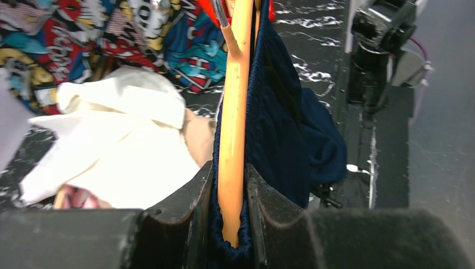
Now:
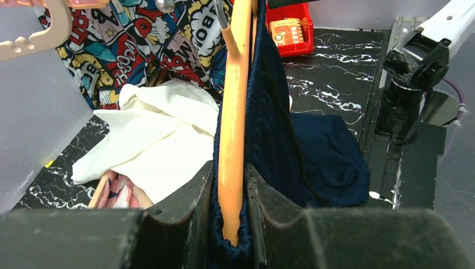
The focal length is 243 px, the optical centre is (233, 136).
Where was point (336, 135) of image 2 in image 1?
[309, 110]
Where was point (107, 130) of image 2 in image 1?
[54, 137]
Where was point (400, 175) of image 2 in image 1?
[375, 143]
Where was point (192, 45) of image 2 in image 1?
[136, 26]
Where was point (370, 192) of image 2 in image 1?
[348, 165]
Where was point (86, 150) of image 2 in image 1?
[34, 162]
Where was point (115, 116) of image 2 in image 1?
[57, 122]
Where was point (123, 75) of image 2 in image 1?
[62, 69]
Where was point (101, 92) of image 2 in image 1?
[39, 91]
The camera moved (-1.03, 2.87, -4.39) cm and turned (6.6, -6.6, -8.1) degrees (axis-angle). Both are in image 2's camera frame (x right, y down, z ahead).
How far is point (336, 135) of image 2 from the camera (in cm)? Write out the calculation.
In image 1: (309, 110)
Lens distortion: small
Without the rotation = (309, 110) rotated by (-6.6, 6.6, 8.1) degrees = (342, 151)
Disparity in y = 151 - 135 = 16 px
Pixels from centre = 151 - 136 = 15 px
Depth = (focal length * move down - pixels from centre * move ahead) / disparity = (243 * 2.87 - 15 * (-4.39)) / 16 = (697.41 - (-65.85)) / 16 = 763.26 / 16 = 47.7 cm
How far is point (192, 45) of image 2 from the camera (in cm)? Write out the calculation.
In image 1: (136, 26)
Lens distortion: small
Without the rotation = (136, 26) rotated by (-6.6, 6.6, 8.1) degrees = (184, 52)
Disparity in x = 184 - 192 = -8 px, too small to triangulate
Depth ~ 54.0 cm
